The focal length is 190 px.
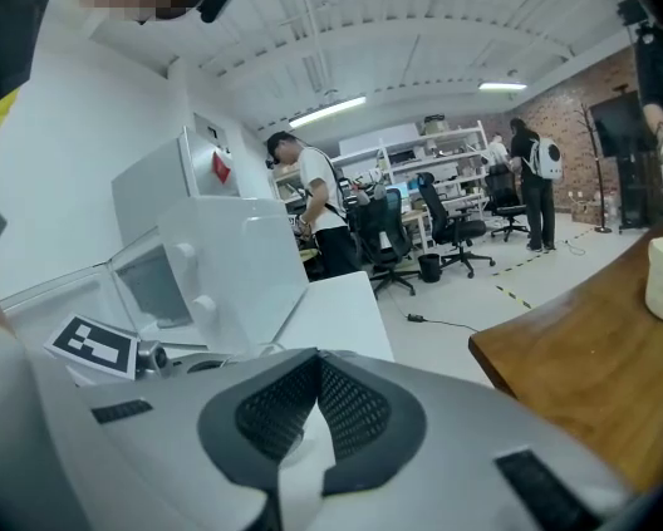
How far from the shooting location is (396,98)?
2832 millimetres

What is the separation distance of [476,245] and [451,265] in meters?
0.854

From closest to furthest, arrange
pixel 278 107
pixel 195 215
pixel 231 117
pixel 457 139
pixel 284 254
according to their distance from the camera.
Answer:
1. pixel 195 215
2. pixel 284 254
3. pixel 231 117
4. pixel 278 107
5. pixel 457 139

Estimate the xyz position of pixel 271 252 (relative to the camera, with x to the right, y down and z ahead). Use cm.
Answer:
(-11.8, -2.5, 36.3)

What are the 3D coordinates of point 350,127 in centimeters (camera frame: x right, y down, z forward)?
(42.7, -272.8, 323.0)

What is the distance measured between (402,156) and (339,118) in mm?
1523

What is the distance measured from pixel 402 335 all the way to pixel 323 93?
357.4 centimetres

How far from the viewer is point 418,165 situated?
112.06 inches

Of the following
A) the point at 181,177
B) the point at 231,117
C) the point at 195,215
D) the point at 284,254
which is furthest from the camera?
the point at 231,117

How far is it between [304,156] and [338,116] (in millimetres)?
3088

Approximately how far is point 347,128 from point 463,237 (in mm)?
3017

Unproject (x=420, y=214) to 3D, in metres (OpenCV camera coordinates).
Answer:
(1.052, -0.598, 2.099)

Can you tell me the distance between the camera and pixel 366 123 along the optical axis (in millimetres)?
3186

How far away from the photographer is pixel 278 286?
0.361m

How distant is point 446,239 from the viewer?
196.2 cm

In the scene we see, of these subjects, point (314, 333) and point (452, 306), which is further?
point (452, 306)

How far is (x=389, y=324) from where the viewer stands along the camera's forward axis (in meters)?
1.540

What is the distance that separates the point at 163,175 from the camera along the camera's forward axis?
0.601m

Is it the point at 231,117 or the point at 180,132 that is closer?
the point at 180,132

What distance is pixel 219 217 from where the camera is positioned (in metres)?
0.229

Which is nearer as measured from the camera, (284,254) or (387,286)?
(284,254)

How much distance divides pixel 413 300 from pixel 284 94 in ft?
10.943

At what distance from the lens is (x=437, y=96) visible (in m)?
2.738
